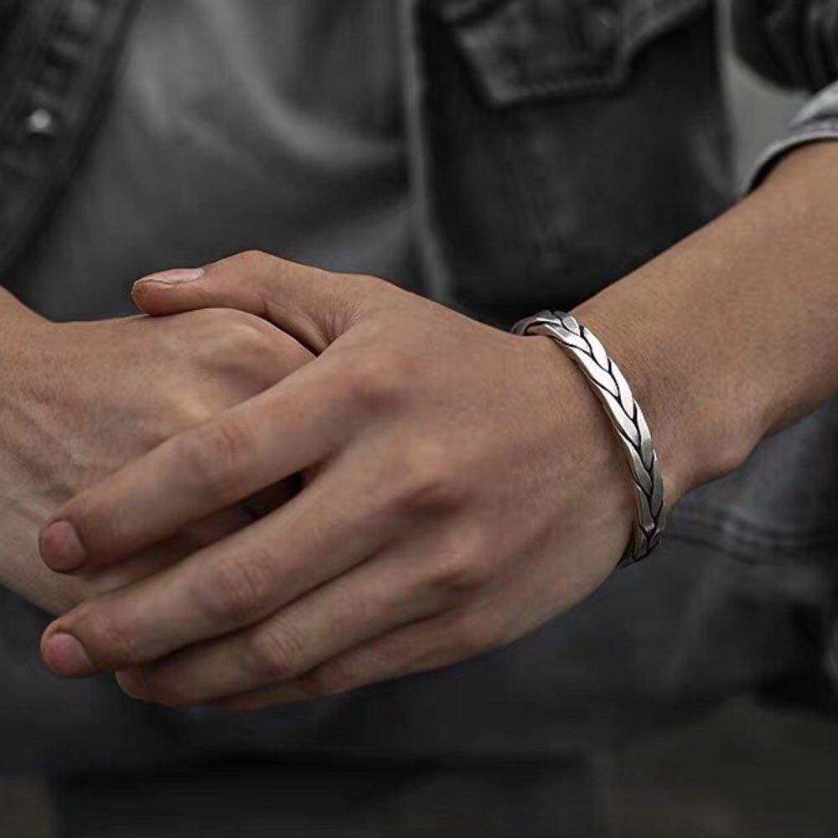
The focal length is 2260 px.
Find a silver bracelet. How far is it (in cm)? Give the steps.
Location: (618, 416)
Edges: (565, 313), (658, 542)
Apparent size = √((658 − 565)² + (542 − 313)²) = 247 px
Real size ≈ 6.8 cm
Distance = focal length × real size / apparent size = 2260 × 6.8 / 247 = 62.2 cm
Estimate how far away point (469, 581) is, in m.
0.602
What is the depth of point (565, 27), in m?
0.767
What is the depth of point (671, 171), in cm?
77.3
